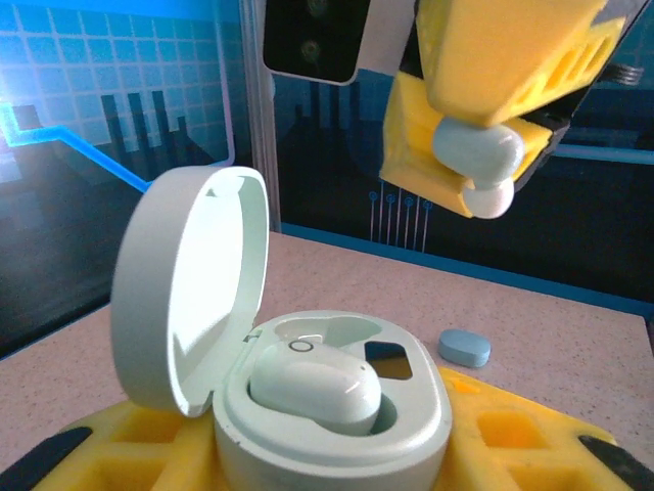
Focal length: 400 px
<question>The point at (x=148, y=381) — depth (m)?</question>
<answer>I'd say 0.054 metres.</answer>
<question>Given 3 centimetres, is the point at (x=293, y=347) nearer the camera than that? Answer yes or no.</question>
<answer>No</answer>
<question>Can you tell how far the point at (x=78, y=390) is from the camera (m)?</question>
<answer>Approximately 0.446 metres.</answer>
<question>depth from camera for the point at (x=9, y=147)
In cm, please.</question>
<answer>I'd say 48.4 centimetres.</answer>
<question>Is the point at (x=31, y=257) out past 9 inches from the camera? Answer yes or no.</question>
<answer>Yes</answer>
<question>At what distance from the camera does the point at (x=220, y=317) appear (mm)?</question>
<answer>Looks like 91 millimetres.</answer>
